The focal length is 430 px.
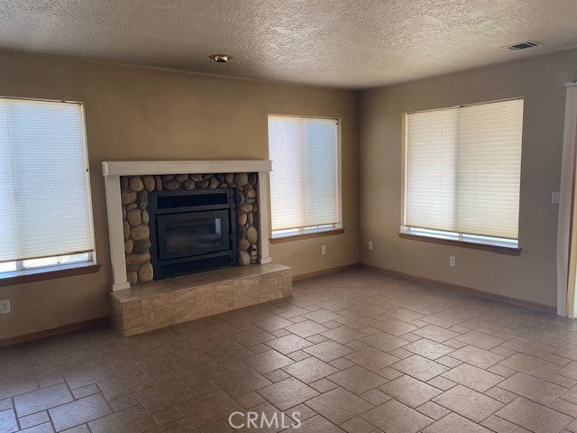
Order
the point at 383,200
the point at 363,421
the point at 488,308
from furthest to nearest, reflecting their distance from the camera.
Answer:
the point at 383,200, the point at 488,308, the point at 363,421

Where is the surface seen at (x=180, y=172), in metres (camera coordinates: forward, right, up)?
(4.29, -1.08, 0.44)

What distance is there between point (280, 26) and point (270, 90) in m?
2.11

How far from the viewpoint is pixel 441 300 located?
4.62m

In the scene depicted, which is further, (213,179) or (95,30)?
(213,179)

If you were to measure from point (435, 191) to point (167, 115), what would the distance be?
3204 millimetres

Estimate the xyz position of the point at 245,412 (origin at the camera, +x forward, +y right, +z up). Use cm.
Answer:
(259, -26, -119)

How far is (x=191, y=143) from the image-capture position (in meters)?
4.52

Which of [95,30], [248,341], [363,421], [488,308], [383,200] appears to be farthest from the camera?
[383,200]

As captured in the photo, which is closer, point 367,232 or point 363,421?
point 363,421

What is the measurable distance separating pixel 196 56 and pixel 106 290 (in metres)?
2.36

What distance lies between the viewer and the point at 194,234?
463 centimetres

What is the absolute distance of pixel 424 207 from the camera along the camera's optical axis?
5.31 metres

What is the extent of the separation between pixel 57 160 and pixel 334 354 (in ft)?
9.65

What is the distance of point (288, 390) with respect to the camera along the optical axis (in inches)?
112

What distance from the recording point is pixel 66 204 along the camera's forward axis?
389cm

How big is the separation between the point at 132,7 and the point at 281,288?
316 centimetres

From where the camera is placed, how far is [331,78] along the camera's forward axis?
193 inches

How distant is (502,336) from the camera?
3.65m

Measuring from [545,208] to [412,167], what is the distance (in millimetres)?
1664

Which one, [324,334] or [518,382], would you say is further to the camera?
[324,334]

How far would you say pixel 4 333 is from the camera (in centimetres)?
365

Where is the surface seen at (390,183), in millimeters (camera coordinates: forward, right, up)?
(5660, 1358, 437)
